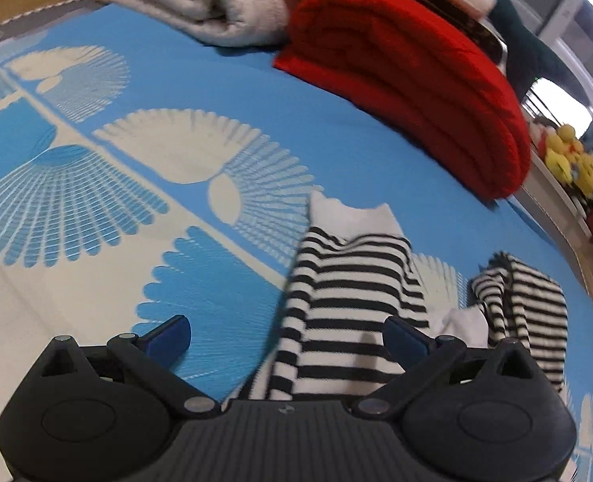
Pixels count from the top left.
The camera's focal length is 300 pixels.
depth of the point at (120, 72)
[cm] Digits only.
31.1

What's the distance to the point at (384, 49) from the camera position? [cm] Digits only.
42.1

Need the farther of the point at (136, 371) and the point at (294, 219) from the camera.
point at (294, 219)

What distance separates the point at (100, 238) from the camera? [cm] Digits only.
18.4

